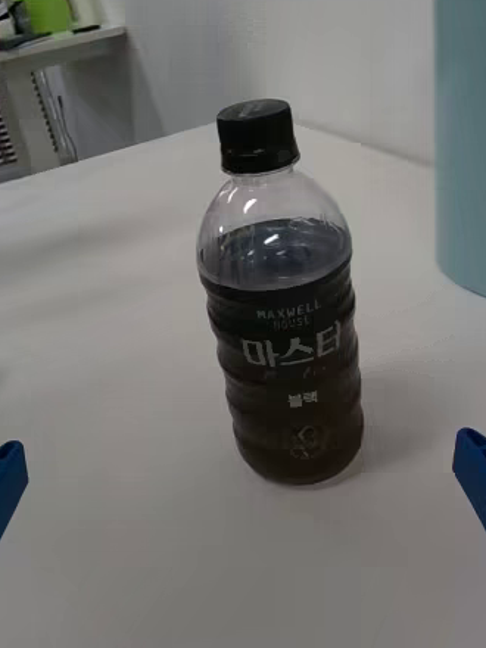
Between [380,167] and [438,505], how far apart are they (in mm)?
468

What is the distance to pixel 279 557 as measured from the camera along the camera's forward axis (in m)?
0.267

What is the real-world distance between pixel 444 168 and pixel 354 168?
0.269 meters

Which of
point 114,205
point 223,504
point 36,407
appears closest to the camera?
point 223,504

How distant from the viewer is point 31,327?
0.475 m

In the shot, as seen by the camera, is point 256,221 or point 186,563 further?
point 186,563

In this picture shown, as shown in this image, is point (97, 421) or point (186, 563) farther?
point (97, 421)

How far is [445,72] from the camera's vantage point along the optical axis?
0.363 m

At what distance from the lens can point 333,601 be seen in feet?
0.809

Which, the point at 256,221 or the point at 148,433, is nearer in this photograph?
the point at 256,221

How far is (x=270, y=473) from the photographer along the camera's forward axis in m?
0.297

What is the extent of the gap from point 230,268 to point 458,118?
22.4cm

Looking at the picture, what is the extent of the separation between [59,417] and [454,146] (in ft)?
1.033

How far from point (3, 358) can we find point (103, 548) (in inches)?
8.34

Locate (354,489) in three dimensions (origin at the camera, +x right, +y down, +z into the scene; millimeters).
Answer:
(55, 82, 292)

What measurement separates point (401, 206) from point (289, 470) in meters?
0.352

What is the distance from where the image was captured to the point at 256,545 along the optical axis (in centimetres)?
27.4

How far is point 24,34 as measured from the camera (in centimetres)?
150.3

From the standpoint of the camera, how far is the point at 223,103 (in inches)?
42.53

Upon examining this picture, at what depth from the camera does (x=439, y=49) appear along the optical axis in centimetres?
36.5

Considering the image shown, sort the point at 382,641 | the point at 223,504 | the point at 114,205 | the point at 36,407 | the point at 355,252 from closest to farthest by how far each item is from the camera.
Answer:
the point at 382,641, the point at 223,504, the point at 36,407, the point at 355,252, the point at 114,205

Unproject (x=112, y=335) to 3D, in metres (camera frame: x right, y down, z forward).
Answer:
(-0.100, 0.008, 0.447)

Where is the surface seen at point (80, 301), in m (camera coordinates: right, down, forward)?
(-0.141, -0.020, 0.499)
